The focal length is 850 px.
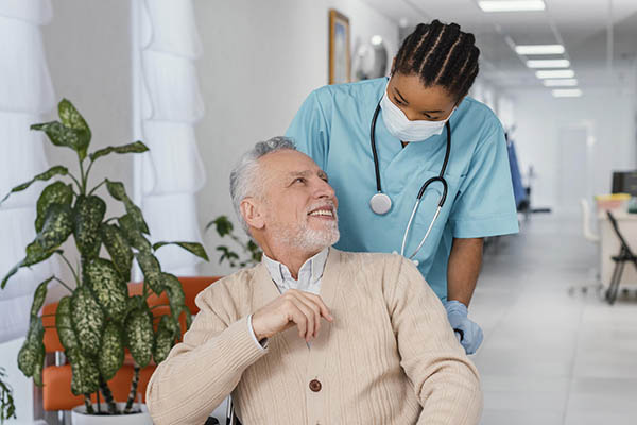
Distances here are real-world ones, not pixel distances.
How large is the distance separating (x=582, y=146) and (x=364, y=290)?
2144 cm

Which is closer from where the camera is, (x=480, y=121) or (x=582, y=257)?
(x=480, y=121)

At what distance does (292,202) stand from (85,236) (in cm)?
132

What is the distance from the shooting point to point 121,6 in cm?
429

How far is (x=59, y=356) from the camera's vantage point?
11.7 ft

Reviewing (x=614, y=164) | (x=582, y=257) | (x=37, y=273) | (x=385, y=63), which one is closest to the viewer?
(x=37, y=273)

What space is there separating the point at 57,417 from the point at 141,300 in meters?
0.84

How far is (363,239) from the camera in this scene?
2.01m

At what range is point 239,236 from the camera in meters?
5.88

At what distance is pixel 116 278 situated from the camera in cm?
291

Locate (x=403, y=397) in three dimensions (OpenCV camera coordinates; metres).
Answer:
(0.17, 0.38, 1.74)

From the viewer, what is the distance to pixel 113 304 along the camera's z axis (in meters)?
2.87

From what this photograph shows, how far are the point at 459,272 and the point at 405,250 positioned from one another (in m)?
0.14

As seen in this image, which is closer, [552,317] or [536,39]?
[552,317]

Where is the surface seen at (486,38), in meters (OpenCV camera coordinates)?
(2.17, -2.24, 11.02)

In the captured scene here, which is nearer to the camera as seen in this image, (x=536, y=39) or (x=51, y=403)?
(x=51, y=403)

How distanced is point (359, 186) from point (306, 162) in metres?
0.24

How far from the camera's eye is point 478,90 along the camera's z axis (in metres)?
15.2

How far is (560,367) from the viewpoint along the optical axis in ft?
16.7

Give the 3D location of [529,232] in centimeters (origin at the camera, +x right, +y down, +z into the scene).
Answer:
(372, 35, 1506)

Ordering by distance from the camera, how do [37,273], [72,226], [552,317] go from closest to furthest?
[72,226] → [37,273] → [552,317]

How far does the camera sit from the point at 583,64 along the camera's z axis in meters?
15.0

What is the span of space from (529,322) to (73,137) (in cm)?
456
